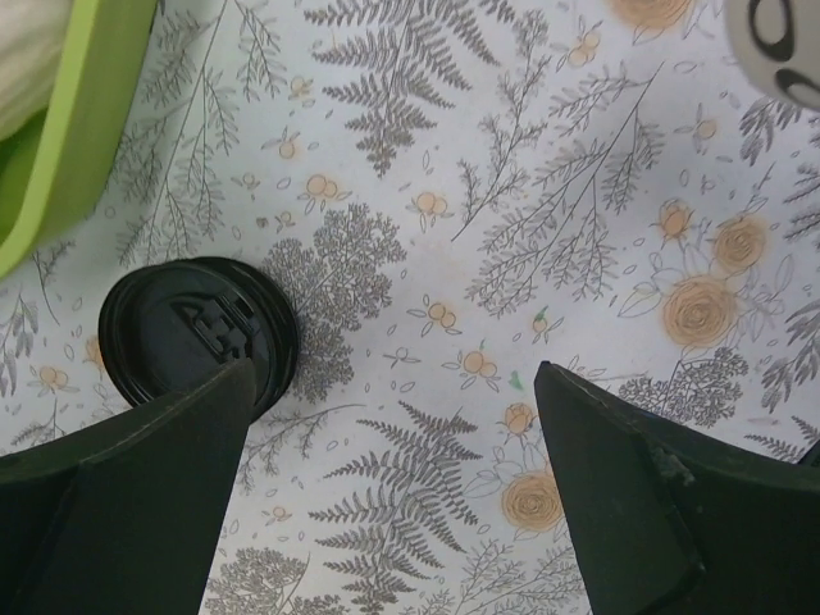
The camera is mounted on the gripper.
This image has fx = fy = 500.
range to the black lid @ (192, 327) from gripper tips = 15 centimetres.
